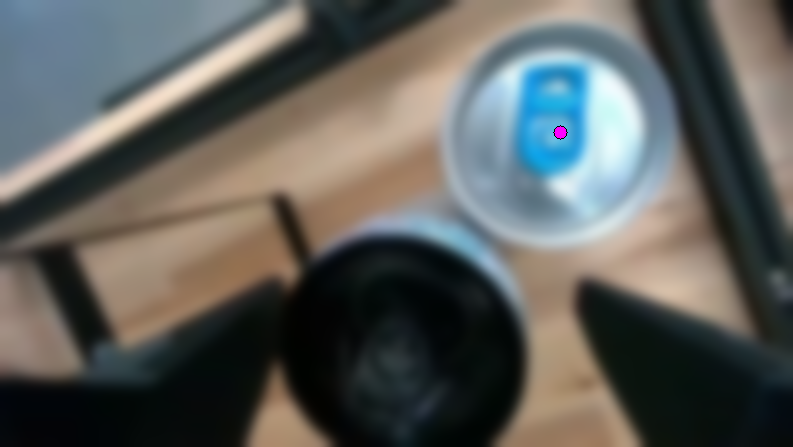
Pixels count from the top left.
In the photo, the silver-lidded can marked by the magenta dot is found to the right of the gripper.
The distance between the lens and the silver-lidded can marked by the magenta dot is 3.6 inches.
